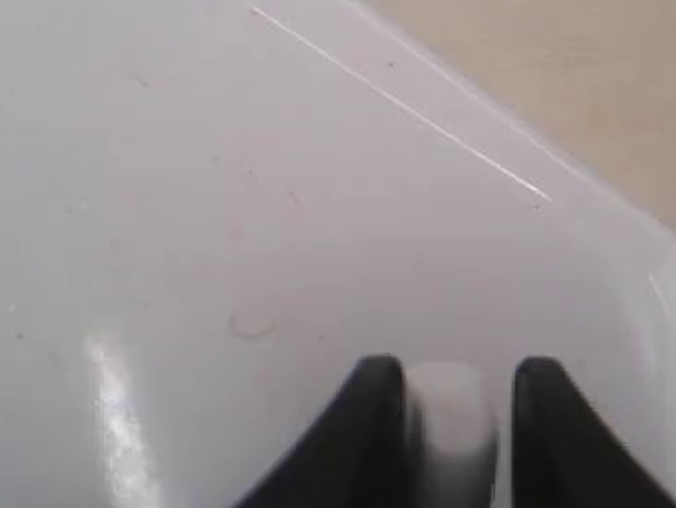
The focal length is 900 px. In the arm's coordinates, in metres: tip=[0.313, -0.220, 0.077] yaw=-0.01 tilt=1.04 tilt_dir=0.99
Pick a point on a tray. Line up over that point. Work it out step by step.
Tray: at (147, 147)
Spot straight below the gripper: (178, 483)
Error right in the image: about -0.016 m
Error up in the image: about 0.069 m
Image right, in the arm's axes = (cos(yaw), sin(yaw)) = (cos(-0.01), sin(-0.01)) = (1.000, -0.010)
Image up, in the arm's axes = (-sin(yaw), cos(yaw)) = (0.010, 1.000)
Move = error right * image right + error up * image up = -0.016 * (1.000, -0.010) + 0.069 * (0.010, 1.000) = (-0.015, 0.069) m
New position = tip + move = (0.313, -0.220) + (-0.015, 0.069) = (0.298, -0.151) m
Distance to move = sqrt((-0.015)^2 + 0.069^2) = 0.071 m
Lined up already (within 0.02 m)? 0.071 >= 0.02, so no
